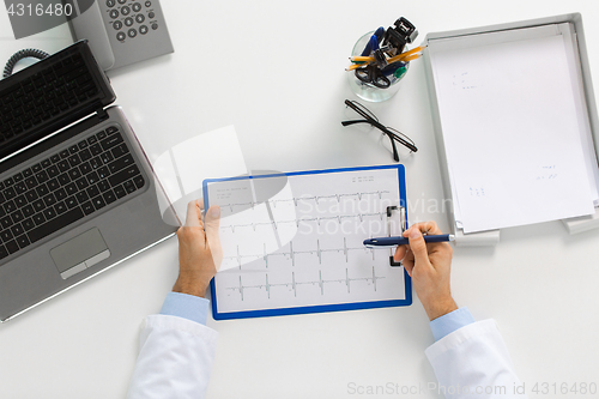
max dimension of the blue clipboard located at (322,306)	0.32 m.
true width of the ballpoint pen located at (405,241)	0.01 m.
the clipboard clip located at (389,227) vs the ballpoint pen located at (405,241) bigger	The ballpoint pen.
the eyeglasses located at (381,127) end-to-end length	0.13 m.
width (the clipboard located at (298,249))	0.22 m.
